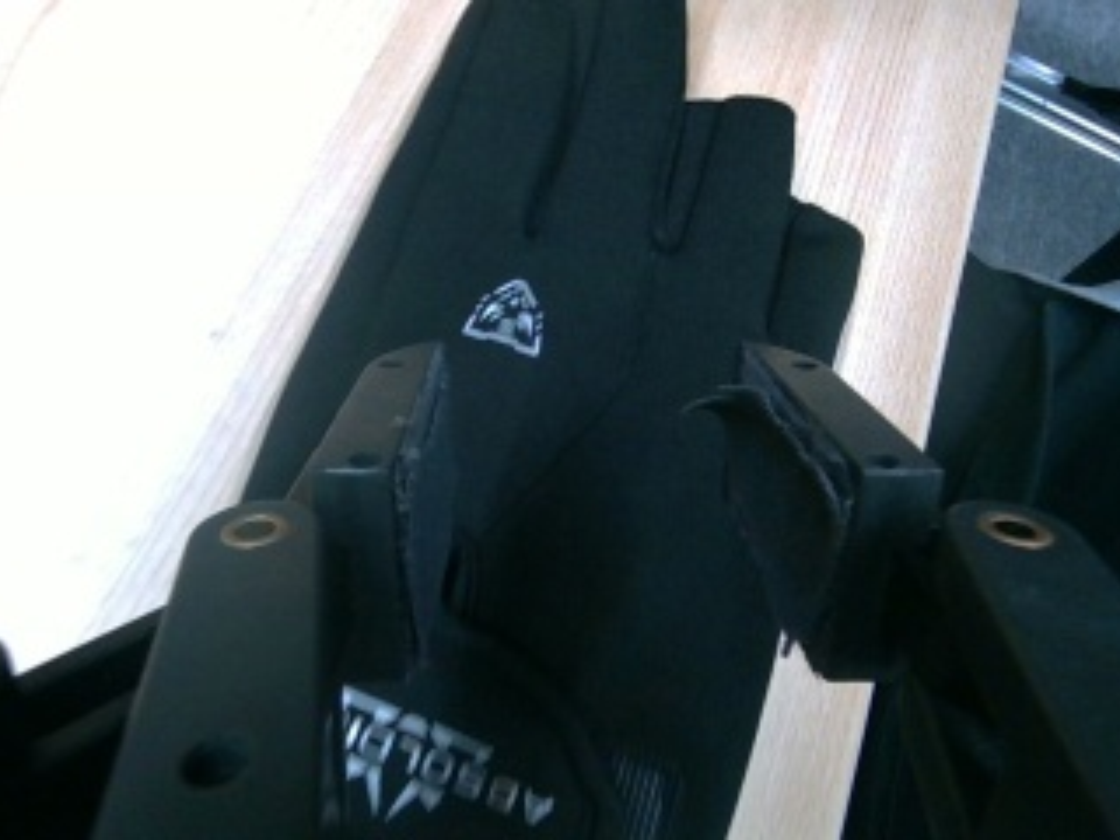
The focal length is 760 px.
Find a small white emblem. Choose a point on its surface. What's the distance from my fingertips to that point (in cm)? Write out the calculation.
Where the fingertips would meet: at (576, 387), depth ~ 10.8 cm
Small white emblem: at (502, 323), depth ~ 14.9 cm
Forward = object depth - fingertip depth = 14.9 - 10.8 = 4.1 cm
Right of the fingertips ~ -1.3 cm
Down from the fingertips ~ -1.4 cm
Straight-line distance = sqrt(forward**2 + right**2 + down**2) = sqrt(4.1**2 + (-1.3)**2 + (-1.4)**2) = 4.5 cm
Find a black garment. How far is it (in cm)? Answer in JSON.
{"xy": [589, 246], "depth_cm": 16.0}
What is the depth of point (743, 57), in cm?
20.3
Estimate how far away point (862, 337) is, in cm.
18.6
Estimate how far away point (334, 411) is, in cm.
14.1
